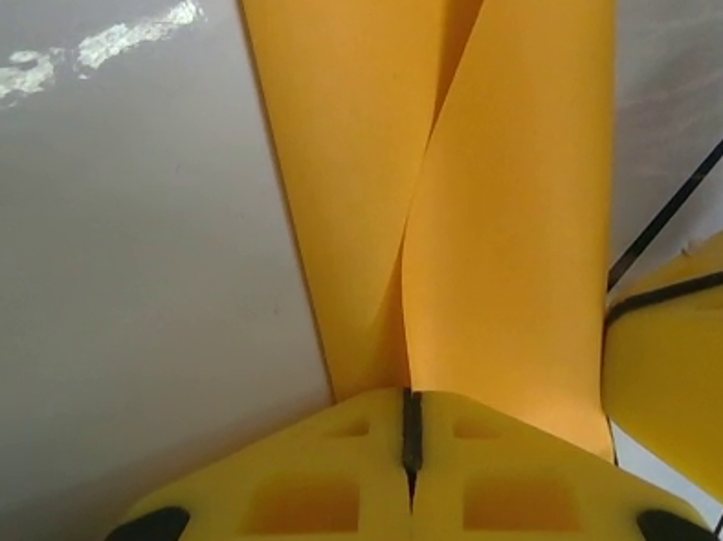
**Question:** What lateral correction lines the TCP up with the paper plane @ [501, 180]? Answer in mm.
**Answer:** right by 12 mm

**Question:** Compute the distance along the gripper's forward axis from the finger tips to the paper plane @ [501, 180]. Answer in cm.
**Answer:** 1.8 cm

